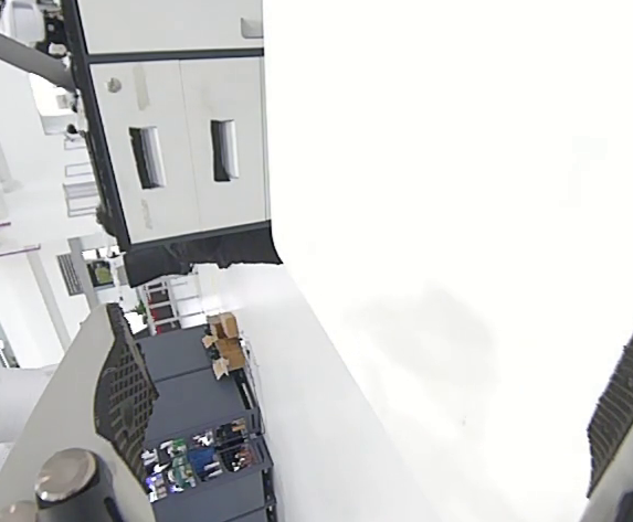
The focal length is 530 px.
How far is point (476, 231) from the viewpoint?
1.076ft

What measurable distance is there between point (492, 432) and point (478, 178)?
17.8 cm

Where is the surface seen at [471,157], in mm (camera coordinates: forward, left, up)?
(318, -93, 65)

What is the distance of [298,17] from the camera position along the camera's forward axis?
0.541 m

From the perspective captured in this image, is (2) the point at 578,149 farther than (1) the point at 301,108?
No

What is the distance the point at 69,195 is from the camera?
641.2 cm

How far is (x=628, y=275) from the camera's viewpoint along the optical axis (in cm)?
22.1

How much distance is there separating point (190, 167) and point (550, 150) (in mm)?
842

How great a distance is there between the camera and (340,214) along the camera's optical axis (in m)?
0.536

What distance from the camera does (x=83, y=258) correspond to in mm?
6470

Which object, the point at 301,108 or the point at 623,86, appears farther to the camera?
the point at 301,108

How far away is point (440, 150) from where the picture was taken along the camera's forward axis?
350mm

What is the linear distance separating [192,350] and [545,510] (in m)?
5.760

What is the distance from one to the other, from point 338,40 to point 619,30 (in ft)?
0.978

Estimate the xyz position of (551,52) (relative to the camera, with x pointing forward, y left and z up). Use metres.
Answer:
(0.241, -0.111, 0.102)

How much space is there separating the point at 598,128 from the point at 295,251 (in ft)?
1.700

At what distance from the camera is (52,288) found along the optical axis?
21.706ft

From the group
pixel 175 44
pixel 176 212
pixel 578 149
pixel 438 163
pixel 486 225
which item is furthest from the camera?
pixel 176 212

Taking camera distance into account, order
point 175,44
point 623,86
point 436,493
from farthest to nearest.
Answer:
point 175,44 → point 436,493 → point 623,86

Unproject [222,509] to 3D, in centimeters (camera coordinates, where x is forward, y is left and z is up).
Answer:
(445.6, 79.5, -204.9)

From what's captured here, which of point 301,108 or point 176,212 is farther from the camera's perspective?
point 176,212

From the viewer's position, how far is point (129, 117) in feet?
3.012

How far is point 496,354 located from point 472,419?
72mm
